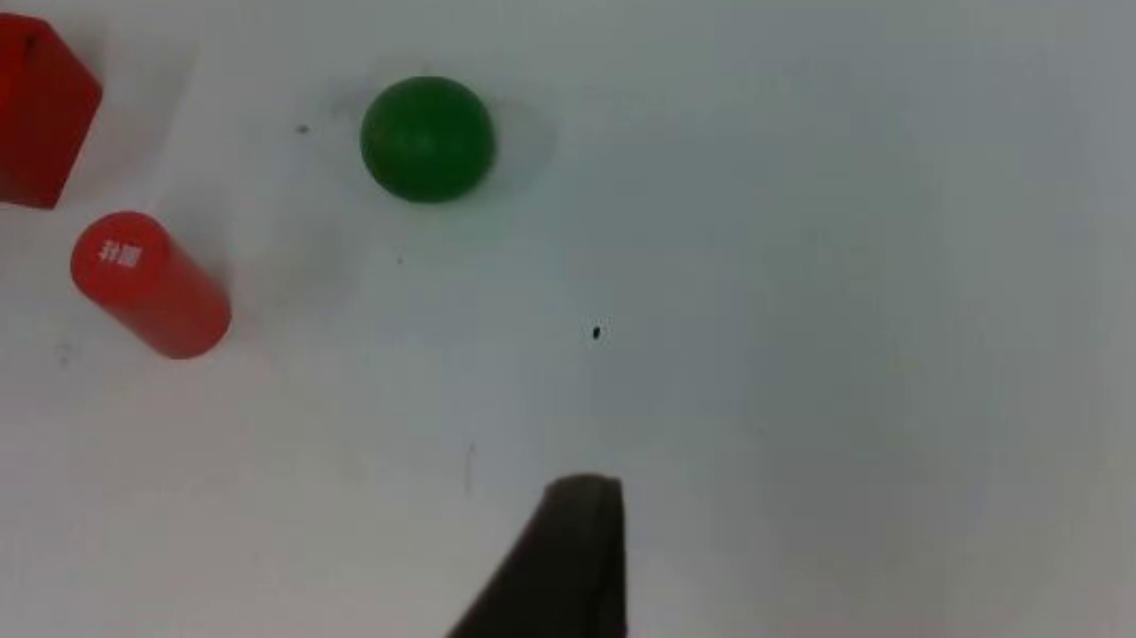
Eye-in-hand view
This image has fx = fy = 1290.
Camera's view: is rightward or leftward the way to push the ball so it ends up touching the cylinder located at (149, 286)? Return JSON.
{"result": "leftward"}
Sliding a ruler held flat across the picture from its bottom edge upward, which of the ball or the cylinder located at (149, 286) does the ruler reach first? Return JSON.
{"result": "the cylinder"}
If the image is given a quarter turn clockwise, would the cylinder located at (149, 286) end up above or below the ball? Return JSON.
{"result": "above"}
